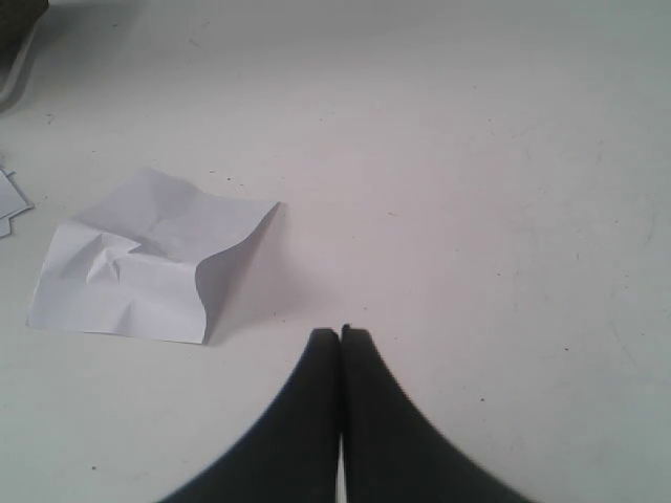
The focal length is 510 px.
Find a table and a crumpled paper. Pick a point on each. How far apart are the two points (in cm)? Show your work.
Table: pixel (503, 157), depth ≈ 38.1 cm
Crumpled paper: pixel (148, 267), depth ≈ 28.2 cm
Difference in the image plane ≈ 23.7 cm
Depth difference = 38.1 − 28.2 = 9.9 cm
Distance = √(difference in the image plane² + depth difference²) = √(23.7² + 9.9²) = 25.7 cm
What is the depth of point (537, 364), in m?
0.257
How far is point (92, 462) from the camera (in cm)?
23.3
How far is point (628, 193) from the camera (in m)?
0.347
